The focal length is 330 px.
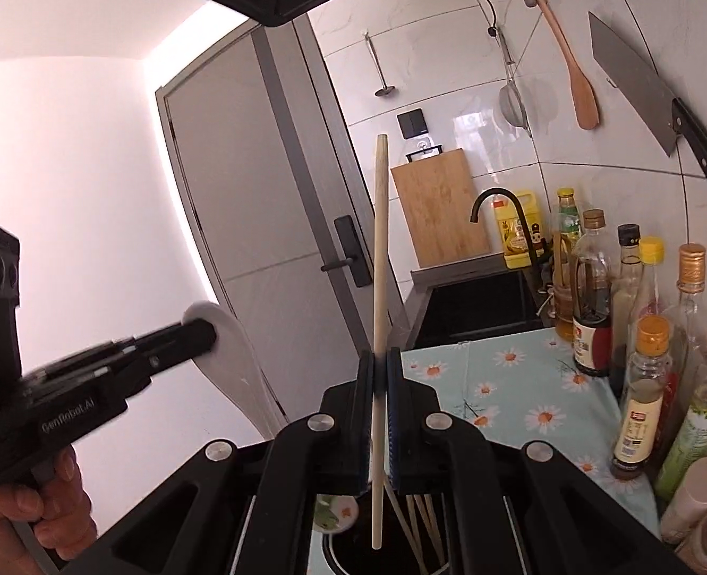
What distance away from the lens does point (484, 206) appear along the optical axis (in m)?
0.99

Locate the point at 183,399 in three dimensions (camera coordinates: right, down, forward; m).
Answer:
(-0.816, 0.534, 1.340)

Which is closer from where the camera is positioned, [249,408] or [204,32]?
[249,408]

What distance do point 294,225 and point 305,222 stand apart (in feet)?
0.19

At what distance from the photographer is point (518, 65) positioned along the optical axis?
0.66m

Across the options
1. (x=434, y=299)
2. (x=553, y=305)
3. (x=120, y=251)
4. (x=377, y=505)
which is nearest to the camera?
(x=377, y=505)

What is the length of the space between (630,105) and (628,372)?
1.021 ft

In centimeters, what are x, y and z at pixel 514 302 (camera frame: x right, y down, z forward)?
(52.9, 5.1, 98.5)

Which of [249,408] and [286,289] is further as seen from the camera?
[286,289]

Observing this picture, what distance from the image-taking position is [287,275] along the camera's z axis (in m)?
1.40

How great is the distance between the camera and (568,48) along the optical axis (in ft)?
1.07

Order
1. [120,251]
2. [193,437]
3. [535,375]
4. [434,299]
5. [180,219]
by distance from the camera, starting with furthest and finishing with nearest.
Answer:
[180,219] → [193,437] → [120,251] → [434,299] → [535,375]

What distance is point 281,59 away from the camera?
41.13 inches

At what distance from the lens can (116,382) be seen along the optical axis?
4.04 inches

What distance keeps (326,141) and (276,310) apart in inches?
30.96

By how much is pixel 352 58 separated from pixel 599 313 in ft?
3.58

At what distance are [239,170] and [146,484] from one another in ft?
4.77

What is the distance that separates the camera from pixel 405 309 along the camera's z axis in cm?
99.3

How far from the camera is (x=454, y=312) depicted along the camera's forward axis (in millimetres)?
1062

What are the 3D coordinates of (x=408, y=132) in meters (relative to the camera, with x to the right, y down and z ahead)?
(0.178, -0.515, 0.989)

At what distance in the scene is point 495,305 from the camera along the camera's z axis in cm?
101.1

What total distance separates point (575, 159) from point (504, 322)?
629 mm

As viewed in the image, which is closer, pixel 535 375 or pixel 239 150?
pixel 535 375
